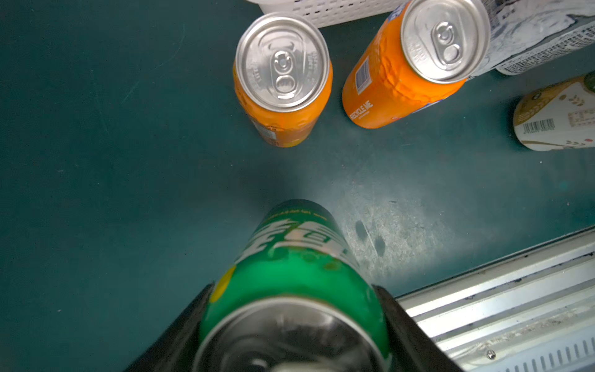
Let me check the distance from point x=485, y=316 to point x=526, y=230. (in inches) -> Somewhere around 4.2 in.
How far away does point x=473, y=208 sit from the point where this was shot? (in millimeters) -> It's 243 mm away.
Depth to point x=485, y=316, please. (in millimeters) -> 244 mm.
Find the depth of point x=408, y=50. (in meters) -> It's 0.123 m away.
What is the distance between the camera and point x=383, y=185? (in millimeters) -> 238 mm from the camera.
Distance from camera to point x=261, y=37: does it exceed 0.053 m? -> yes
